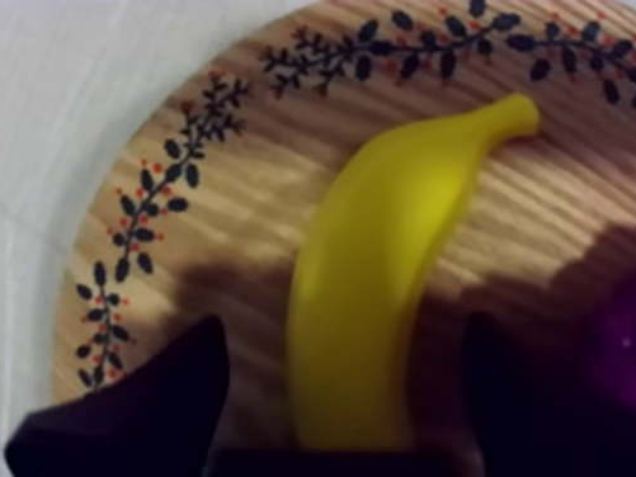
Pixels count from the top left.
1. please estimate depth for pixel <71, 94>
16.7 centimeters.
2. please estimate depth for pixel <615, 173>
12.1 centimeters.
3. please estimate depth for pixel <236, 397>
15.6 centimeters.
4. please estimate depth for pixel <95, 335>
16.2 centimeters.
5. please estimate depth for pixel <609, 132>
12.1 centimeters.
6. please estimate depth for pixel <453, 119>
12.7 centimeters.
